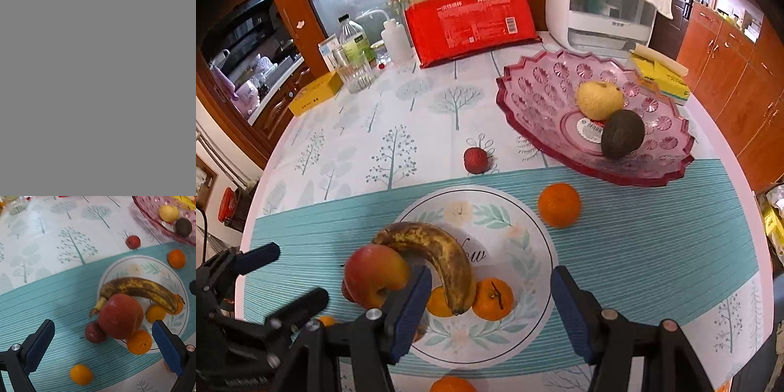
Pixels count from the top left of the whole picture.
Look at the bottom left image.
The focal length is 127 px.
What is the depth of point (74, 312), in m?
0.213
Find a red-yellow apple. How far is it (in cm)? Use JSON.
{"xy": [120, 315], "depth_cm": 15.7}
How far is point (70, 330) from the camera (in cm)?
20.0
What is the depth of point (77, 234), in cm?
28.9
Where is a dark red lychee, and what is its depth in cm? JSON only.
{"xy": [94, 332], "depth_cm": 17.5}
